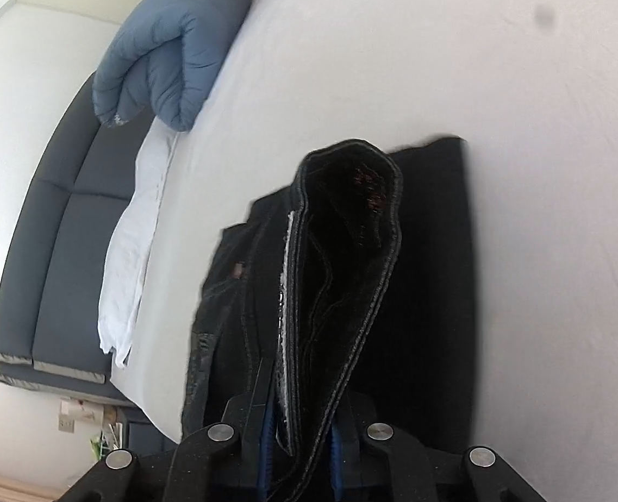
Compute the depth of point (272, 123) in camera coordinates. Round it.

46 cm

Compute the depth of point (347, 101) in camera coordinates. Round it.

31 cm

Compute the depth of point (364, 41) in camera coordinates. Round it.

31 cm

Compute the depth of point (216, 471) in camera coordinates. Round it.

6 cm

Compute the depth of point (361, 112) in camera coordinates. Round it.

28 cm

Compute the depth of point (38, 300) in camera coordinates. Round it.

141 cm

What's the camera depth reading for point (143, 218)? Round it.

148 cm

